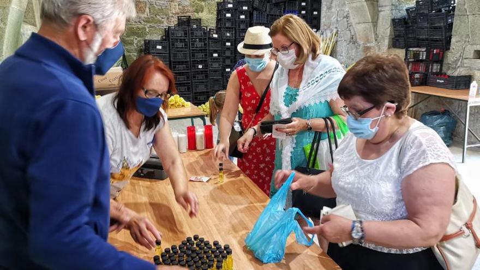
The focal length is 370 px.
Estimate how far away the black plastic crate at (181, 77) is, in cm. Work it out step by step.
Edges: (174, 76), (190, 76)
True size: about 36.3 cm
Size in the image = 190 - 174 = 16 px
Distance = focal length * true size / size in the image = 370 * 36.3 / 16 = 839.4 cm
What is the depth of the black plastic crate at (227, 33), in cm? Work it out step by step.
Edges: (219, 33), (234, 33)
True size: about 35.4 cm
Size in the image = 234 - 219 = 15 px
Distance = focal length * true size / size in the image = 370 * 35.4 / 15 = 873.2 cm
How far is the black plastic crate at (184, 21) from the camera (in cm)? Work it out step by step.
Edges: (177, 20), (191, 20)
True size: about 32.8 cm
Size in the image = 191 - 177 = 14 px
Distance = focal length * true size / size in the image = 370 * 32.8 / 14 = 866.9 cm
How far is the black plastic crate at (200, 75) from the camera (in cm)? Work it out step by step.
Edges: (191, 74), (208, 74)
True size: about 39.4 cm
Size in the image = 208 - 191 = 17 px
Distance = focal length * true size / size in the image = 370 * 39.4 / 17 = 857.5 cm
